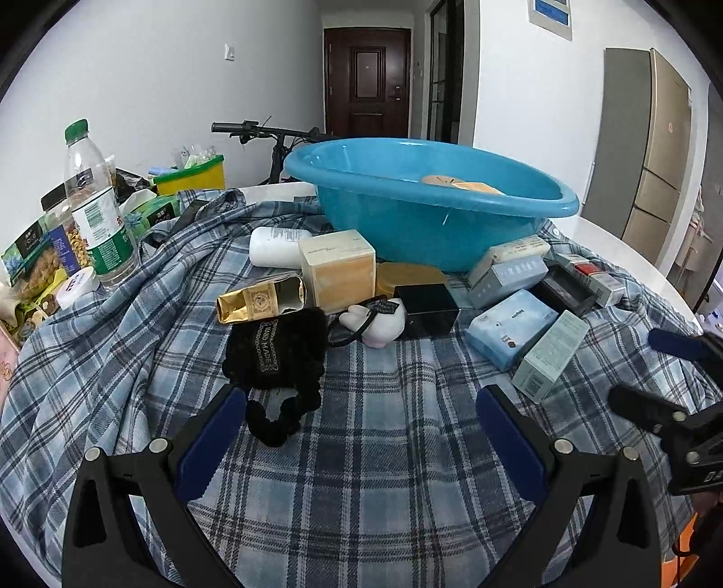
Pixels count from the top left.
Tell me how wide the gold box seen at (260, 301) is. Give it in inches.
0.9
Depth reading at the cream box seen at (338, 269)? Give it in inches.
7.8
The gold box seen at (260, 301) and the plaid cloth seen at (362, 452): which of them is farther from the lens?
gold box
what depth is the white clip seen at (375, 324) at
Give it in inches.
6.9
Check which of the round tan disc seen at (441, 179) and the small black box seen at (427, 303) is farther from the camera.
round tan disc
